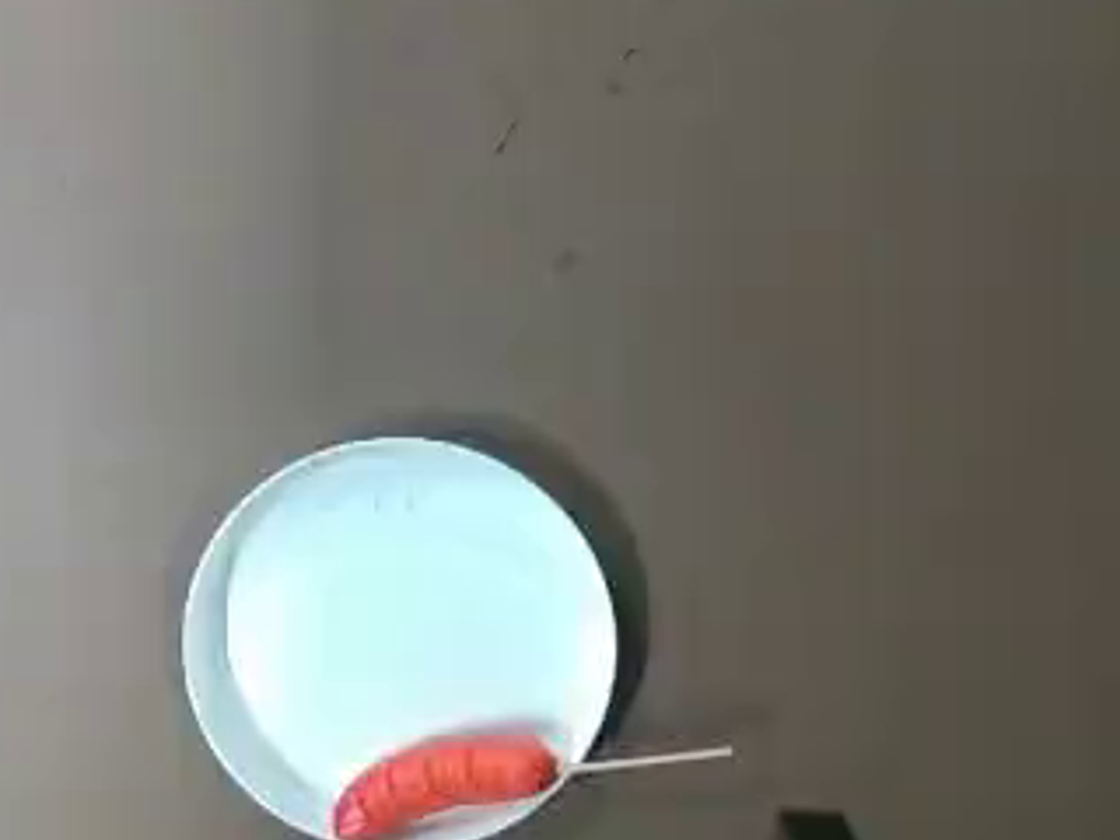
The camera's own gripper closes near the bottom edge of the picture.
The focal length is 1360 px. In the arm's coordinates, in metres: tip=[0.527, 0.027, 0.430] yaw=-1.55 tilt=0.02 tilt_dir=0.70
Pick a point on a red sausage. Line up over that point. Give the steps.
Red sausage: at (463, 771)
Where the gripper would land: (449, 373)
Error right in the image ≈ 0.005 m
Error up in the image ≈ -0.165 m
Image right, in the arm's axes = (cos(yaw), sin(yaw)) = (cos(-1.55), sin(-1.55)) = (0.021, -1.000)
Image up, in the arm's axes = (-sin(yaw), cos(yaw)) = (1.000, 0.021)
Move = error right × image right + error up × image up = 0.005 × (0.021, -1.000) + (-0.165) × (1.000, 0.021) = (-0.165, -0.008) m
Target = tip + move = (0.527, 0.027) + (-0.165, -0.008) = (0.362, 0.019) m
Length of the move = √((-0.165)² + (-0.008)²) = 0.165 m
Lined up to begin with (within 0.02 m)? 0.165 ≥ 0.02, so no
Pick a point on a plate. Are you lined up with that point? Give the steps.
Plate: at (393, 596)
Where the gripper would land: (449, 373)
Error right in the image ≈ -0.025 m
Error up in the image ≈ -0.096 m
Image right, in the arm's axes = (cos(yaw), sin(yaw)) = (cos(-1.55), sin(-1.55)) = (0.021, -1.000)
Image up, in the arm's axes = (-sin(yaw), cos(yaw)) = (1.000, 0.021)
Move = error right × image right + error up × image up = -0.025 × (0.021, -1.000) + (-0.096) × (1.000, 0.021) = (-0.097, 0.023) m
Target = tip + move = (0.527, 0.027) + (-0.097, 0.023) = (0.430, 0.050) m
Length of the move = √((-0.097)² + 0.023²) = 0.100 m
Lined up (within 0.02 m)? 0.100 ≥ 0.02, so no
